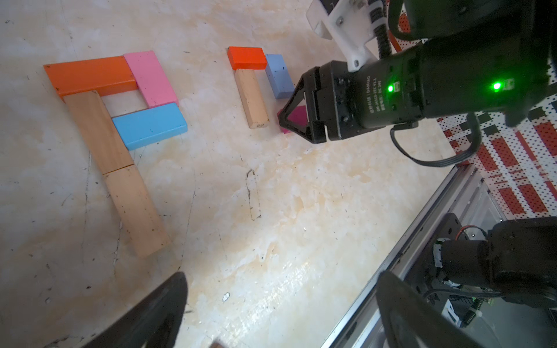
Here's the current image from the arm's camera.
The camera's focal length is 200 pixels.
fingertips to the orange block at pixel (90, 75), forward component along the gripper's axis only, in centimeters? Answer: Still 13.9 centimeters.
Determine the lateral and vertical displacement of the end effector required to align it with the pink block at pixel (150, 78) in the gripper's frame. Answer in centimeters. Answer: The sideways and vertical offset from the gripper's axis to the pink block at pixel (150, 78) is 13.7 centimeters left and 7.7 centimeters up.
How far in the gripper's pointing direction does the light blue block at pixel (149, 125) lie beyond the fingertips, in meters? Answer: Looks like 0.129 meters.
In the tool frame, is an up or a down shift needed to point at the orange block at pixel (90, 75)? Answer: For pointing at the orange block at pixel (90, 75), the required vertical shift in the end effector's frame is up.
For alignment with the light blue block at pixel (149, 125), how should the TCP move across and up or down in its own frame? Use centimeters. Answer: It's 13.0 centimeters left and 4.0 centimeters up in the gripper's frame.
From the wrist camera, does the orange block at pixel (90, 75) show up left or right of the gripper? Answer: Confirmed: left.
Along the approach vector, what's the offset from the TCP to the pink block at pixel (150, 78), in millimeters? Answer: I'd say 162 millimeters.
